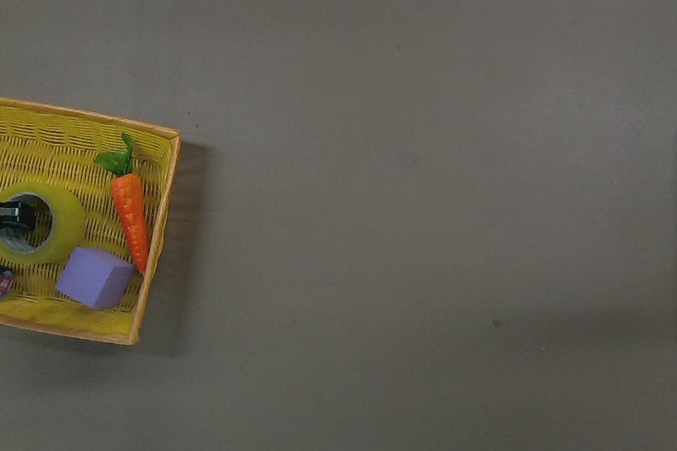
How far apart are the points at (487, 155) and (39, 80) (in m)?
0.671
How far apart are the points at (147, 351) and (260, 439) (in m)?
0.202
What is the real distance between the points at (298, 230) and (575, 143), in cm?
42.4
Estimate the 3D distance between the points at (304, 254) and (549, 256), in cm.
35.2
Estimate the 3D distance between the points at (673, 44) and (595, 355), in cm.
47.3
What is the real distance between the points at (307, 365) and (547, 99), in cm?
52.0
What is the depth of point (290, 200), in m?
0.850
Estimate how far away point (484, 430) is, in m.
0.822
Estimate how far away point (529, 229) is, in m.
0.847
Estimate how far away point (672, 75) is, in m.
0.871
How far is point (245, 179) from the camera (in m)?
0.853
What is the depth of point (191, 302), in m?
0.838
